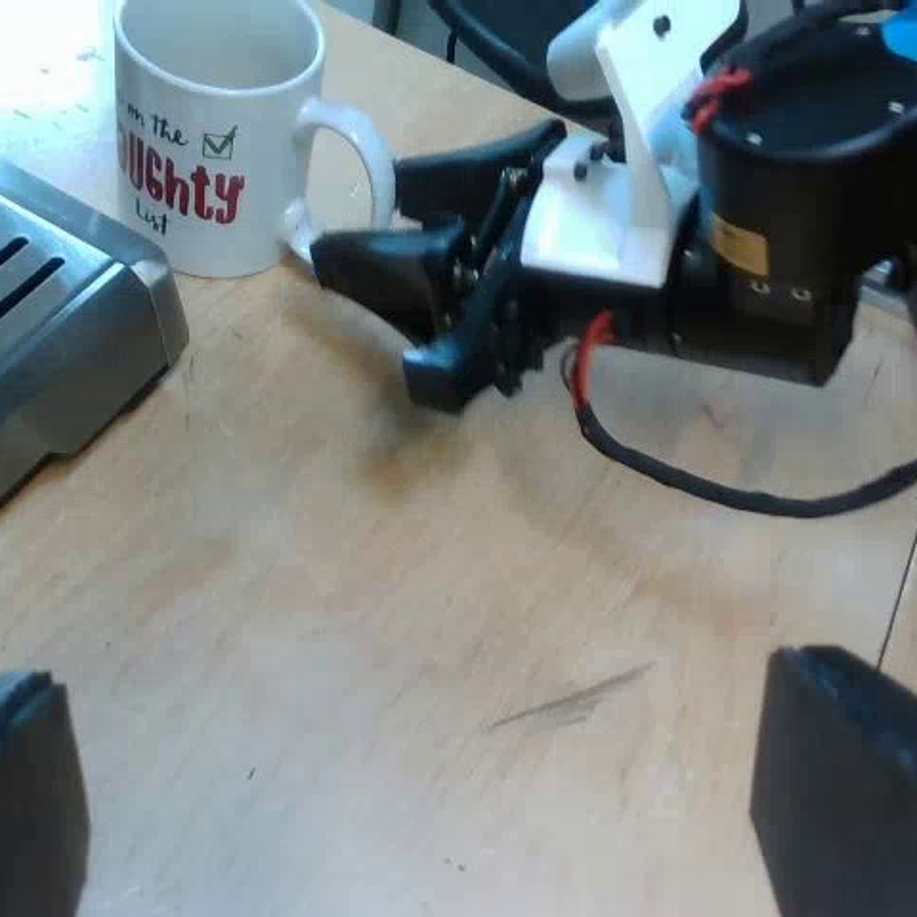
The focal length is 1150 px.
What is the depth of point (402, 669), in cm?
40.0
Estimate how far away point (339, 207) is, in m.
0.540
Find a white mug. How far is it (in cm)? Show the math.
Pixel: (218, 134)
Opposite edges: (119, 139), (377, 133)
Apparent size = sqrt((377 - 119)^2 + (139 - 133)^2) = 258 px
True size: about 10.0 cm
Depth = focal length * true size / apparent size = 1150 * 10.0 / 258 = 44.6 cm
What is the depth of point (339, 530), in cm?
43.0
